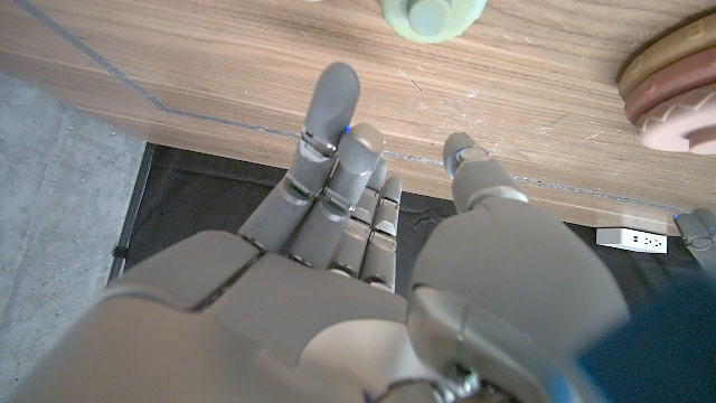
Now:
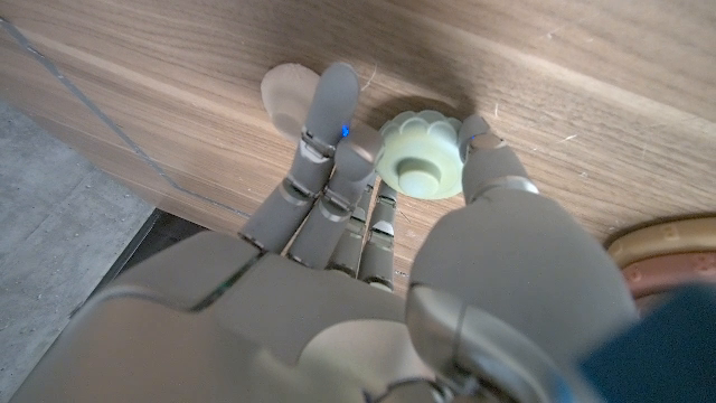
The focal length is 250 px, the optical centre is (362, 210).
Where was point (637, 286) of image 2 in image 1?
[650, 98]
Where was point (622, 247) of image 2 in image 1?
[641, 64]
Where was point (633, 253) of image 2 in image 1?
[652, 66]
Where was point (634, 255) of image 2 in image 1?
[652, 68]
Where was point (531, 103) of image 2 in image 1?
out of view
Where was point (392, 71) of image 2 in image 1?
out of view
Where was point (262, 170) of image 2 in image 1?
[258, 61]
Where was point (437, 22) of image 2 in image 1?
out of view
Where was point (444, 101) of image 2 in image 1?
out of view
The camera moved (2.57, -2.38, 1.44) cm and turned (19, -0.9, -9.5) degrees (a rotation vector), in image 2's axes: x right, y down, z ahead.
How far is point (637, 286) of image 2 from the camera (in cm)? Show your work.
In image 1: (650, 98)
Lens distortion: small, but non-square pixels can throw off triangulation
Depth by eye ≈ 15.5 cm
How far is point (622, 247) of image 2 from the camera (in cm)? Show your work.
In image 1: (641, 64)
Lens distortion: small, but non-square pixels can throw off triangulation
Depth by eye ≈ 16.4 cm
